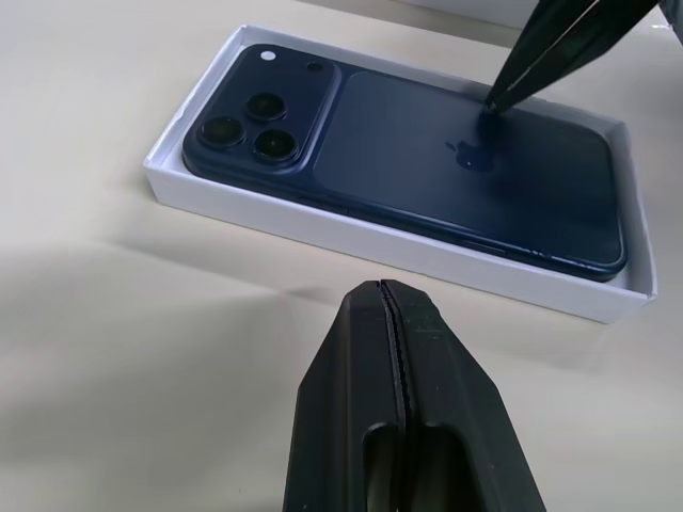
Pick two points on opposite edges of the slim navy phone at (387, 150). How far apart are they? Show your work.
True span ≈ 14.7 cm
Edges: (207, 102), (617, 211)
Span in pixels = √((617 - 207)² + (211 - 102)²) = 424 px
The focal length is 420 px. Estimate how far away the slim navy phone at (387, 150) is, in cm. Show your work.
Depth = focal length · true span / span in pixels = 420 · 14.7 / 424 = 14.6 cm
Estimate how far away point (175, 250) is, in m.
0.134
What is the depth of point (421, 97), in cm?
16.3
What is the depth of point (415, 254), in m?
0.131
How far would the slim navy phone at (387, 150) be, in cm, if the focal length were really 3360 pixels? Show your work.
Depth = focal length · true span / span in pixels = 3360 · 14.7 / 424 = 116.5 cm
